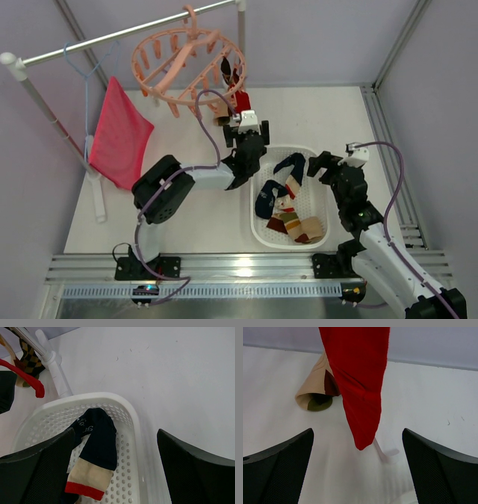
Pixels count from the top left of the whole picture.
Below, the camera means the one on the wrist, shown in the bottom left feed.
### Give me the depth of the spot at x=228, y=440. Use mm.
232

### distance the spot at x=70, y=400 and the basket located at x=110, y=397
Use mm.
76

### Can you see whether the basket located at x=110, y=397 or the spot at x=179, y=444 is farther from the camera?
basket located at x=110, y=397

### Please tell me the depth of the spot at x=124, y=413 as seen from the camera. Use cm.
23.7

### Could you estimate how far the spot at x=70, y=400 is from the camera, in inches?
10.1

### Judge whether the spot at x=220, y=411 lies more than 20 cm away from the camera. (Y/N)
Y

